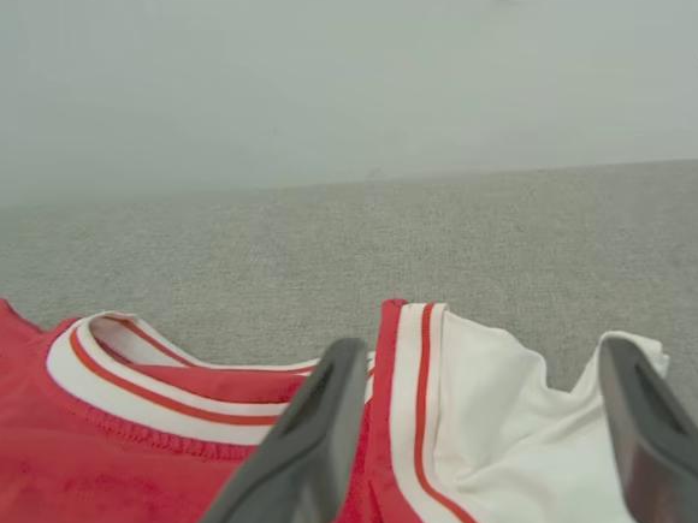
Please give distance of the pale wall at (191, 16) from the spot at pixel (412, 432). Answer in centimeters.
48.5 centimeters.

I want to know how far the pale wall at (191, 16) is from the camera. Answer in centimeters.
57.2 centimeters.

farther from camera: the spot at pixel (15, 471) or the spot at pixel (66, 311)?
The spot at pixel (66, 311).

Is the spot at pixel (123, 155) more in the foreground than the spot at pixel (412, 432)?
Nope.

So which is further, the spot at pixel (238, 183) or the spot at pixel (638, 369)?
The spot at pixel (238, 183).

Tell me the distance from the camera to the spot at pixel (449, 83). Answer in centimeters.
56.9 centimeters.

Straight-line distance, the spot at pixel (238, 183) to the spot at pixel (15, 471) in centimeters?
49.6 centimeters.

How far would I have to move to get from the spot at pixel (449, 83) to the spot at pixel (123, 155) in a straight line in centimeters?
33.5 centimeters.

